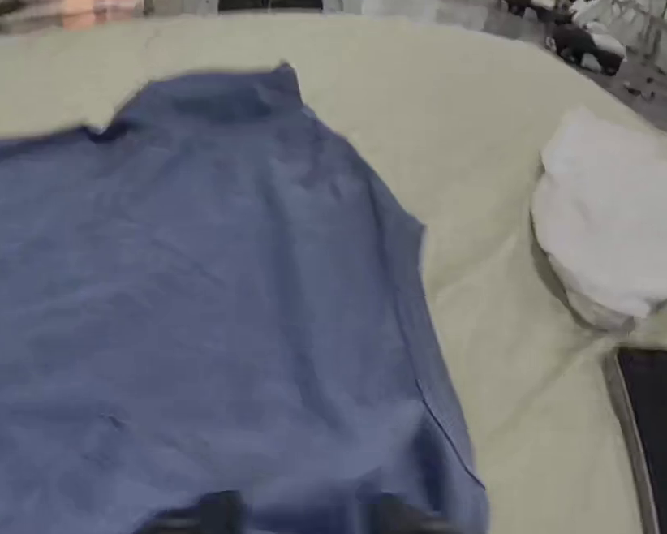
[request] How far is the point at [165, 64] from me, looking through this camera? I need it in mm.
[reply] Looks like 584 mm.
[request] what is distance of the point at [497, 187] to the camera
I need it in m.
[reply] Around 0.401 m.
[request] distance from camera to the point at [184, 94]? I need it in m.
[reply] 0.407 m.
